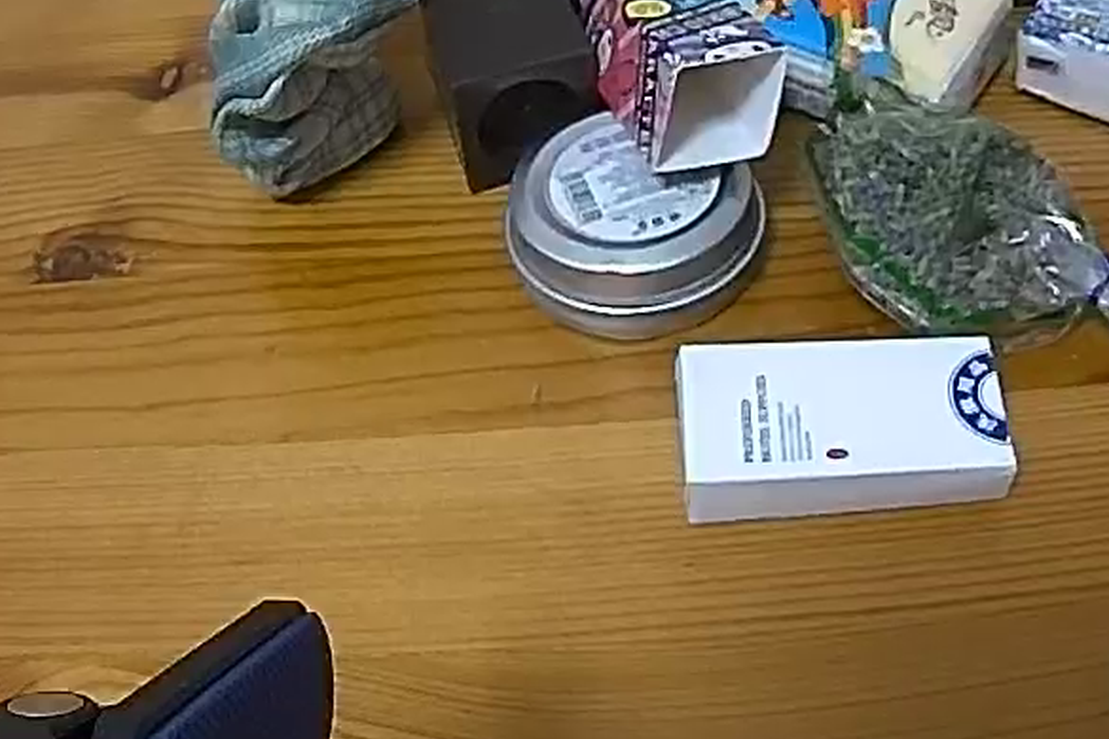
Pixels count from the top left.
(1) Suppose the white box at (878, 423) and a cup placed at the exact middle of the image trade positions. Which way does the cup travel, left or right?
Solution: right
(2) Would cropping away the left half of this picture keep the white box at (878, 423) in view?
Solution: yes
